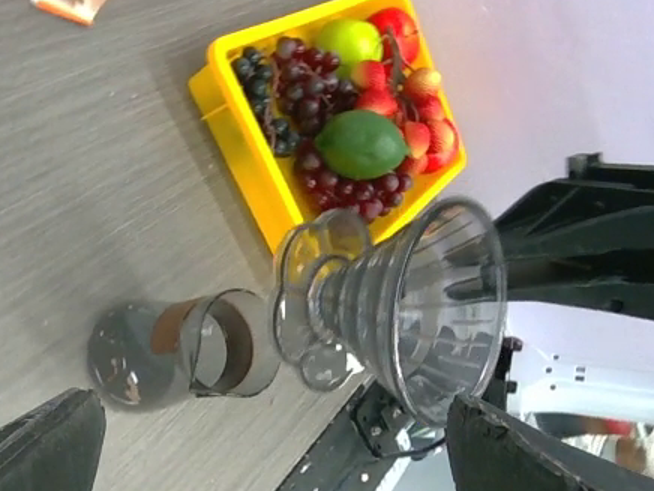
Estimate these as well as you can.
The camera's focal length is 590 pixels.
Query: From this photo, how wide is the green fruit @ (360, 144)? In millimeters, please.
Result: 76 millimeters
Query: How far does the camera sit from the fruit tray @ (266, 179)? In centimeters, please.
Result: 52.8 centimeters
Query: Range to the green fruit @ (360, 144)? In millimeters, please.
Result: 568 millimeters
